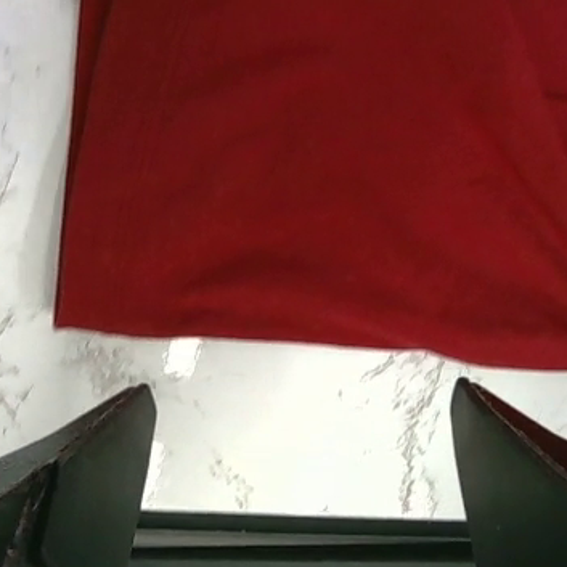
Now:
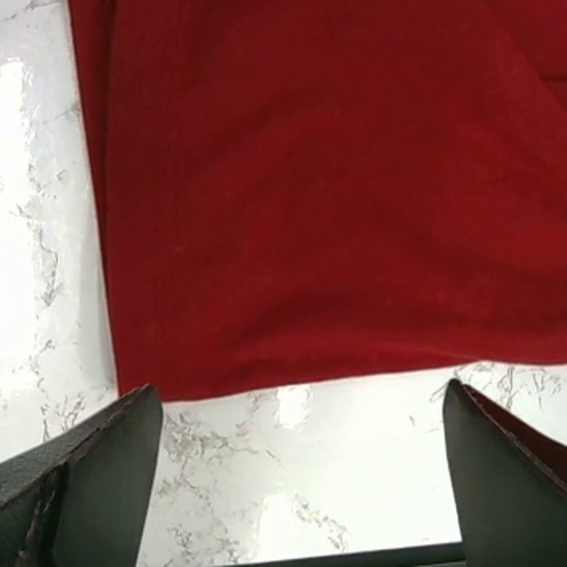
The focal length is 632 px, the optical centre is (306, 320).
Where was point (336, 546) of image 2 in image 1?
[239, 505]
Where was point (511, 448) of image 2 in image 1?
on the gripper
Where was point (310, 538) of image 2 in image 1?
[216, 493]
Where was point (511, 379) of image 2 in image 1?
[439, 373]
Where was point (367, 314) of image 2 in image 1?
[324, 284]
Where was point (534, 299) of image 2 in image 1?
[479, 301]
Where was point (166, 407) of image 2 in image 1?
[101, 339]
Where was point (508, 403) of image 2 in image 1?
[431, 395]
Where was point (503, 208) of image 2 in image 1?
[475, 208]
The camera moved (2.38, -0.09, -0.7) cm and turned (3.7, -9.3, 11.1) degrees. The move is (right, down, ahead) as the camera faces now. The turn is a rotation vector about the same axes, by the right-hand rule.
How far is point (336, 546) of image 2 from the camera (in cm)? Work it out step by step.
Same point in image 1: (239, 505)
Lens distortion: small
With the camera's turn undone = (239, 505) rotated by (-3.7, 9.3, -11.1) degrees = (383, 550)
Disparity in x = 383 - 336 = 47 px
Pixels from centre = 383 - 306 = 77 px
Depth = (focal length * move right - pixels from centre * move ahead) / disparity = (632 * 2.38 - 77 * (-0.7)) / 47 = (1504.16 - (-53.9)) / 47 = 1558.06 / 47 = 33.2 cm
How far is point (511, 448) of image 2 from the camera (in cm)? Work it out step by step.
Same point in image 1: it moves with the camera, so can't triangulate
Depth ~ 10.1 cm
